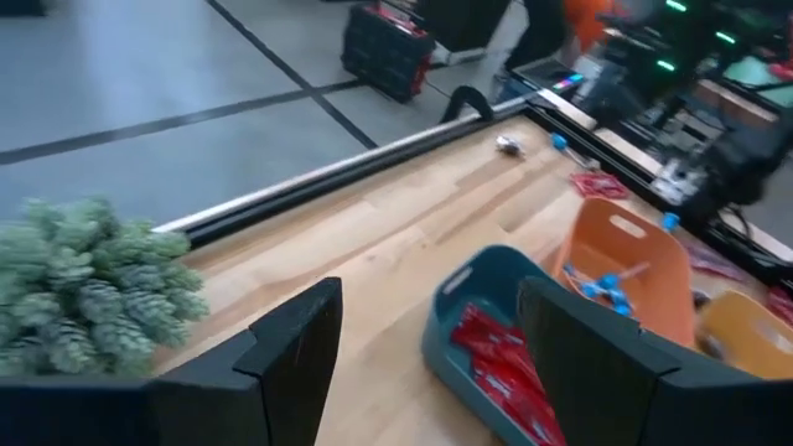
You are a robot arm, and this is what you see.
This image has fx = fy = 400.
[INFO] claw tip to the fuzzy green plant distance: 0.230 m
